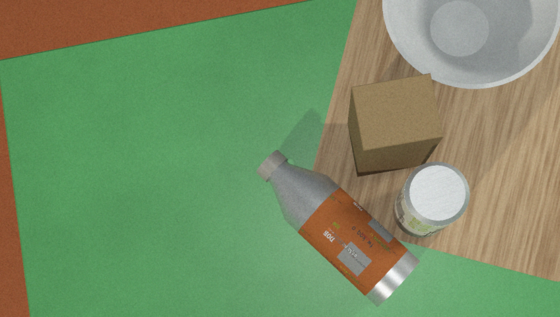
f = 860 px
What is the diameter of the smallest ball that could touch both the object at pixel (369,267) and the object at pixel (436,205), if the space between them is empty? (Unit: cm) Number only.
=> 1.2
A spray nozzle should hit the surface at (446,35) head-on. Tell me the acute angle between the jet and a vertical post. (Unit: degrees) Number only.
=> 0
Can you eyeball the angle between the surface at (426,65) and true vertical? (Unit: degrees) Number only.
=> 32
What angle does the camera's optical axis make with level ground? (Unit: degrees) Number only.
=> 80
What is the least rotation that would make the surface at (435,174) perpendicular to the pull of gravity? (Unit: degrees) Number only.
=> 0
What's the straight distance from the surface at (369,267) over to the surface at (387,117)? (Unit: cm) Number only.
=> 14.8
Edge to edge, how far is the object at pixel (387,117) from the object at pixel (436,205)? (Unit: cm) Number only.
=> 1.6
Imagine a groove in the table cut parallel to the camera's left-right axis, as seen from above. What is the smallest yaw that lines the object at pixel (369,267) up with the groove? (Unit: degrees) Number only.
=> 44
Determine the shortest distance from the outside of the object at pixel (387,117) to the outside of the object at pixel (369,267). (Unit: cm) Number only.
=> 2.2
